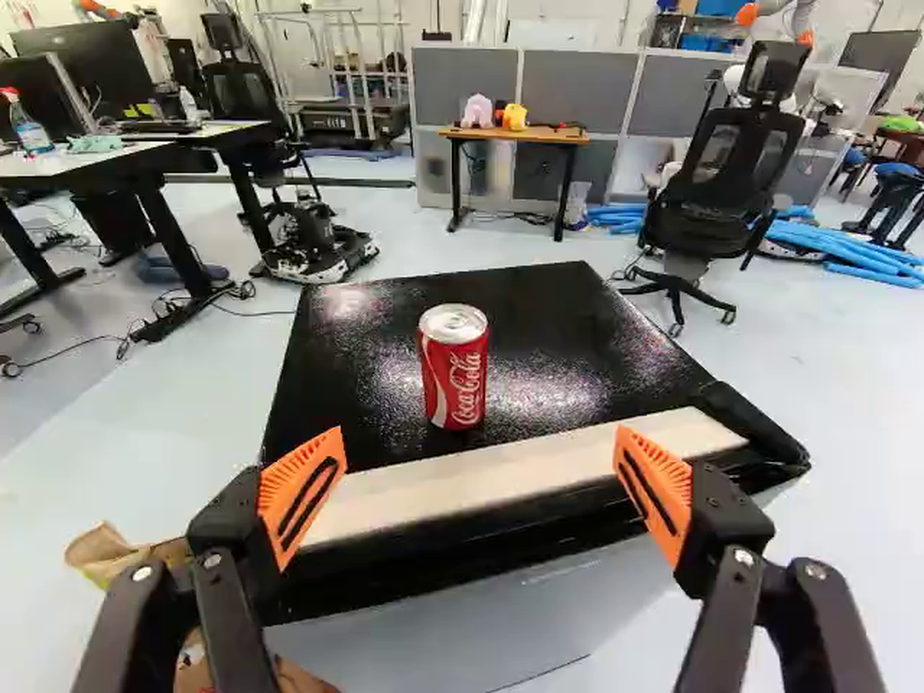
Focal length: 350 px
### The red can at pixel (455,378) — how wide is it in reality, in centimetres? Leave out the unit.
5.3

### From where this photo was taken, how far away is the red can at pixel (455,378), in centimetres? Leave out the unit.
27.7

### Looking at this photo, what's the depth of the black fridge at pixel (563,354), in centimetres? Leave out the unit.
41.0

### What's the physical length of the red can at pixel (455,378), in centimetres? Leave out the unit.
11.3

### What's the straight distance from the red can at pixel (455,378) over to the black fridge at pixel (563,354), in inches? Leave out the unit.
7.1

